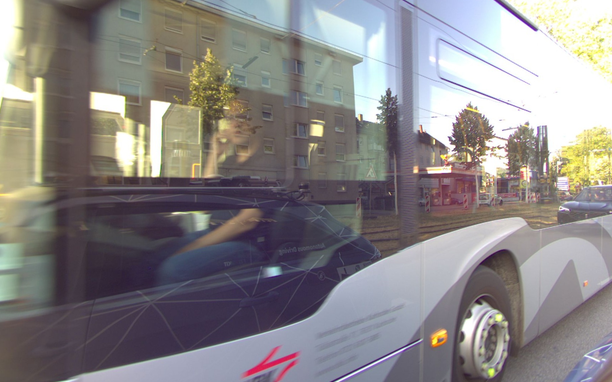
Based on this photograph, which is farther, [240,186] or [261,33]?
[240,186]

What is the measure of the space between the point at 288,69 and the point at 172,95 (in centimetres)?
47

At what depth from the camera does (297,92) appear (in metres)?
1.40

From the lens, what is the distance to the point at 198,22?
116 cm

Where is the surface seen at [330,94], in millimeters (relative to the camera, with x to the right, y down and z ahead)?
(109, -407, 1544)

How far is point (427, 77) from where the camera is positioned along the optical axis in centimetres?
176

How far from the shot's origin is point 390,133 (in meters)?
1.63

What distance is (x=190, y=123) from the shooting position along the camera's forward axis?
1010 mm

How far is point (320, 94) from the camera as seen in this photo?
1404 millimetres

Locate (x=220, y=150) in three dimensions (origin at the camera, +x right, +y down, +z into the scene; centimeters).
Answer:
(-28, -13, 117)

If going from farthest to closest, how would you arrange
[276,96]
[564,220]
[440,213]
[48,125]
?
[440,213] → [564,220] → [48,125] → [276,96]

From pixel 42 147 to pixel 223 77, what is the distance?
95.9 inches

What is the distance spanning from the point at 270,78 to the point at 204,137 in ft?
1.36

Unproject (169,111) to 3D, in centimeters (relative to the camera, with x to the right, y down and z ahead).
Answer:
(-42, -24, 109)

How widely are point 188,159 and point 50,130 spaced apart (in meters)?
2.36

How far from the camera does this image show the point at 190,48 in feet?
3.87

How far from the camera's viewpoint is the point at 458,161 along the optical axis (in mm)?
2529

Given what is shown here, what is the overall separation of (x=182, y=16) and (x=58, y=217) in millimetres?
2547

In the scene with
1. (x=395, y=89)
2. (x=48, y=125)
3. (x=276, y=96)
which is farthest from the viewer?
(x=48, y=125)

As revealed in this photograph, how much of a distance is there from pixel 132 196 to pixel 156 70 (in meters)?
0.75

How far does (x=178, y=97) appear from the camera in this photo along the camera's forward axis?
40.4 inches

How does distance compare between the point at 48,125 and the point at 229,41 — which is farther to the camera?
the point at 48,125

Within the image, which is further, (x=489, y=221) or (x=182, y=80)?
(x=489, y=221)
